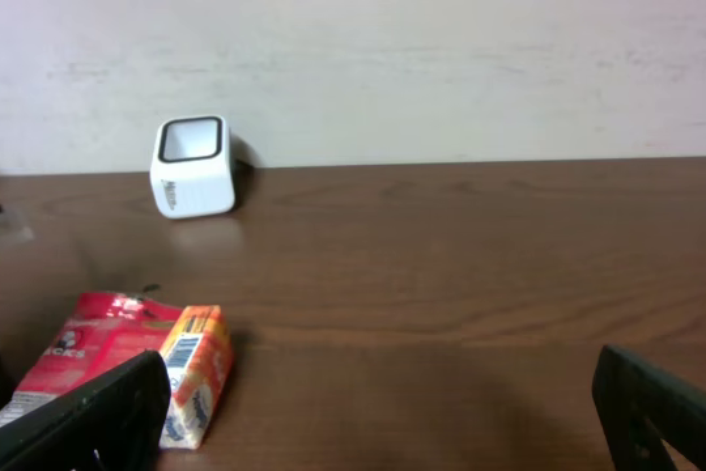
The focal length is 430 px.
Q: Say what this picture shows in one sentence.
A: A gripper's black fingers are over a dark wooden table that holds a red packet, a small orange-and-white carton and a small white cube-shaped object.
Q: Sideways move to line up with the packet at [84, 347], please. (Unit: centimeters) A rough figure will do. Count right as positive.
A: -20
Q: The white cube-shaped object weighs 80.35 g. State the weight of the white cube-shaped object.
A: 80.35 g
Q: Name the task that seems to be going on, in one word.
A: Grasping
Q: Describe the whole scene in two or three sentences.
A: A dark brown wood-grain table stands against a pale, streaky background. A shiny red packet and an orange-and-white carton lie at the lower left, and a white cube-shaped object with a dark-rimmed square on top sits behind them. Two black gripper fingers reach in from the lower corners, and the right side of the table is mostly empty.
